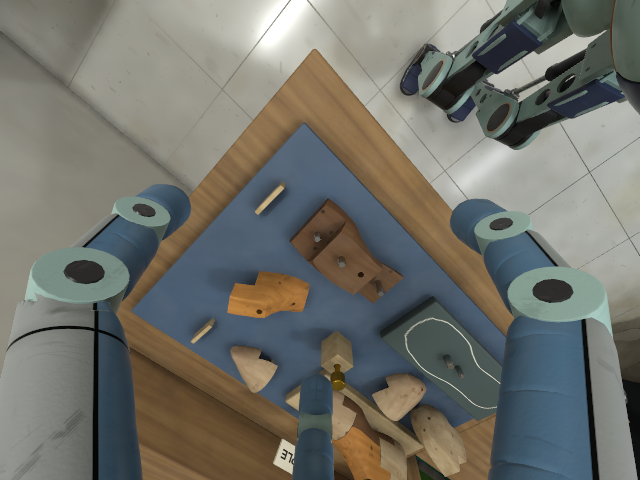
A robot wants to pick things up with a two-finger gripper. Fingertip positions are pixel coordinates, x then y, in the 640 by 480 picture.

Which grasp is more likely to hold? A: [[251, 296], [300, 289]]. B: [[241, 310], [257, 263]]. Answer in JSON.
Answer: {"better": "B", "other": "finger_hits_object"}

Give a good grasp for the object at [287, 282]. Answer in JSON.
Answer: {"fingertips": [[262, 258], [276, 318]]}

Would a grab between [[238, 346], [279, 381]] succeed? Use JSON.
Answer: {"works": false, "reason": "slips"}

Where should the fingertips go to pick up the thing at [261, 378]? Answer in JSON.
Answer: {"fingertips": [[235, 373], [266, 346]]}

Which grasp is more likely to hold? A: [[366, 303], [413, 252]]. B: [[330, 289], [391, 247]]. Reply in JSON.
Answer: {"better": "B", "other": "off_balance"}

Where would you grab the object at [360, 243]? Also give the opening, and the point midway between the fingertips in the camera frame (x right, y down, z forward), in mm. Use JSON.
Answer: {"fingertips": [[324, 278], [374, 234]], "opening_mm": 77, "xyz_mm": [31, 20, 320]}

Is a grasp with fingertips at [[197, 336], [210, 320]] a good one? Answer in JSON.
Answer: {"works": false, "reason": "too_narrow"}

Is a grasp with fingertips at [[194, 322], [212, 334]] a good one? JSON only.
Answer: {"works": true}

